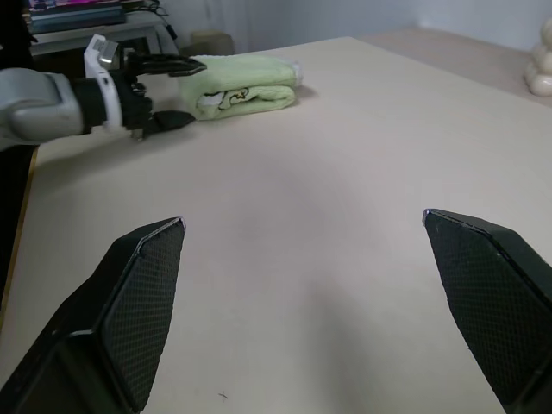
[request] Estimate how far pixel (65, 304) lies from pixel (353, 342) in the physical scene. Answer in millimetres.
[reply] 159 millimetres or so.
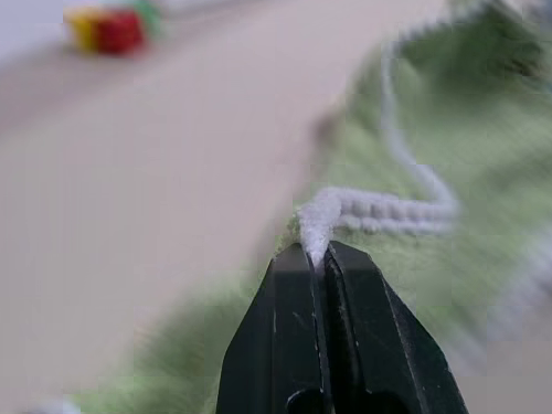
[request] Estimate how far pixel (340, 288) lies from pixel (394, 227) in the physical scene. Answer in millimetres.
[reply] 89 millimetres or so.
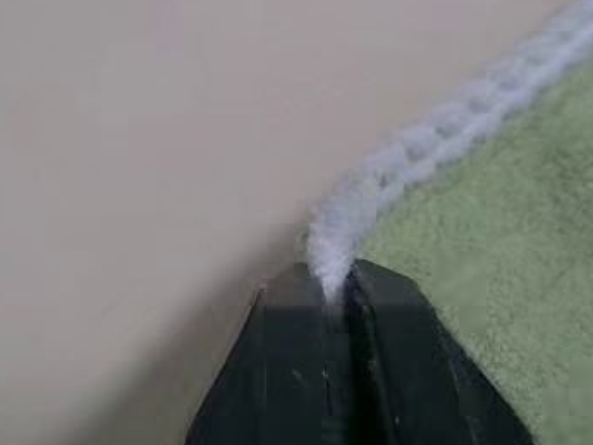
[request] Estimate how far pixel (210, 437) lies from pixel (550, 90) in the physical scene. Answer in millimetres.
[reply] 94 millimetres or so.
